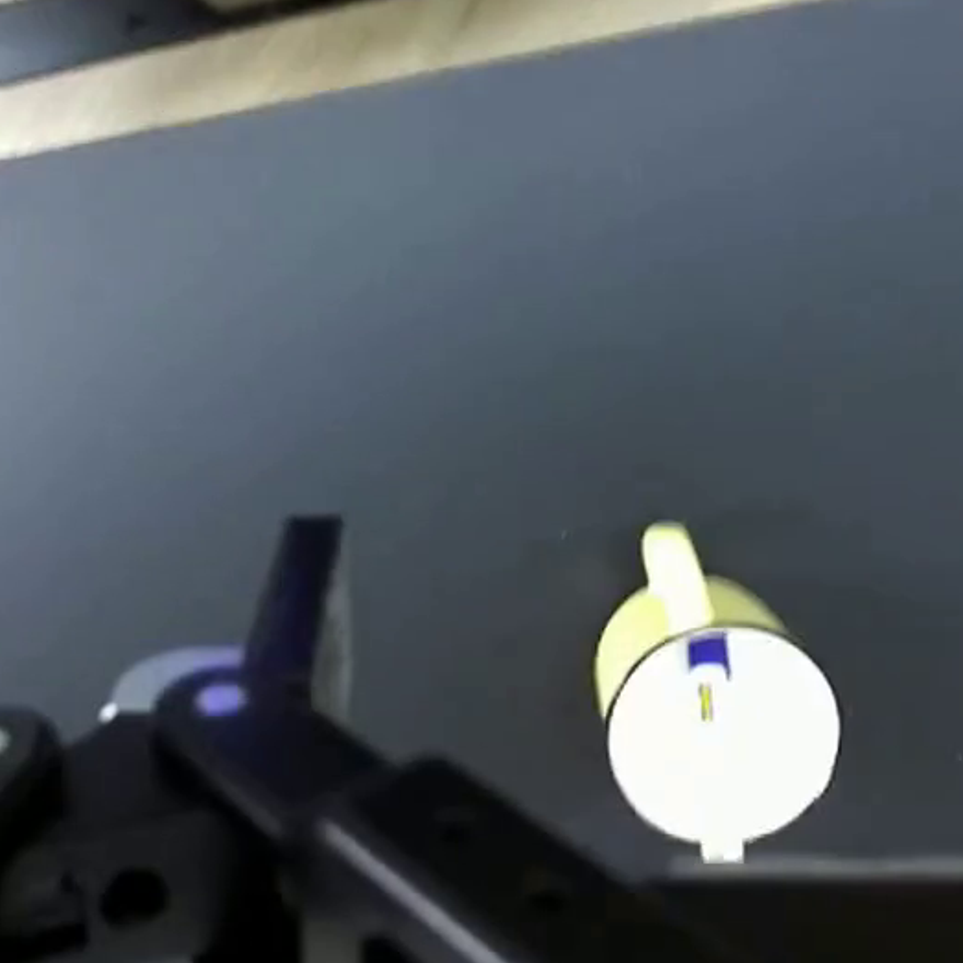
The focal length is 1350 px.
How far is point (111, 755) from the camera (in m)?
0.114
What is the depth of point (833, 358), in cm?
60.1
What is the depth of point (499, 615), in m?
0.619
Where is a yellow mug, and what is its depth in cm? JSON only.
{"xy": [776, 746], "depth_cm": 55.7}
